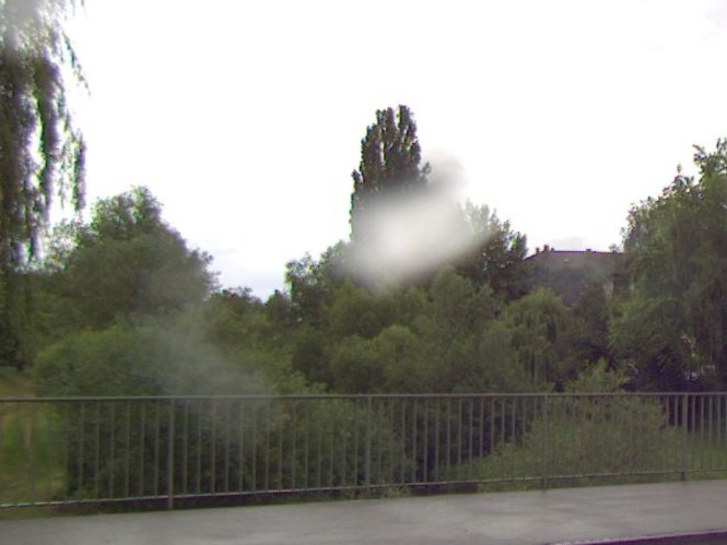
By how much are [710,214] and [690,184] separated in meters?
5.85

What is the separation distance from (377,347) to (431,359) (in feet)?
20.8

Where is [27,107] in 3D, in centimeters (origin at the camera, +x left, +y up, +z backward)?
(429, 209, -1608)

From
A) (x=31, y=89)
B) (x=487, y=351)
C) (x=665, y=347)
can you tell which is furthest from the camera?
(x=665, y=347)

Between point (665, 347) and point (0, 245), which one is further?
point (665, 347)

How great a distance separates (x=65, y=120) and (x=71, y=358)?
61.1 feet

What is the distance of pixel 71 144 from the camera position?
17589mm

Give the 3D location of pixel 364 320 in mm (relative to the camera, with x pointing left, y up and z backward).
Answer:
(-413, -3054, -72961)

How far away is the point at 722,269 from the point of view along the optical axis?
193 feet

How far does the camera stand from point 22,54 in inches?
700

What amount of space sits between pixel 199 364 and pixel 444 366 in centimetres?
3064

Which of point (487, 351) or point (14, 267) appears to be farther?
point (487, 351)

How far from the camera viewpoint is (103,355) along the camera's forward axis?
33.1 m

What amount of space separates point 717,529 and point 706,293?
2097 inches

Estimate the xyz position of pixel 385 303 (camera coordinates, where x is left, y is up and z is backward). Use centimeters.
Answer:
(-178, -203, -7405)

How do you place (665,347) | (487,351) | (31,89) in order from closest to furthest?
(31,89) → (487,351) → (665,347)

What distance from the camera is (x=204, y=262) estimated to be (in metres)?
76.2

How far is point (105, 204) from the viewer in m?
85.7

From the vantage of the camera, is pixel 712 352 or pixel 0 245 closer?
pixel 0 245

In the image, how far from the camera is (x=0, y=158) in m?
15.3

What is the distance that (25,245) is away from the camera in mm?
15548

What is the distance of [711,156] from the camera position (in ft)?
234

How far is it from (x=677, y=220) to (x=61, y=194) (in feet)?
162
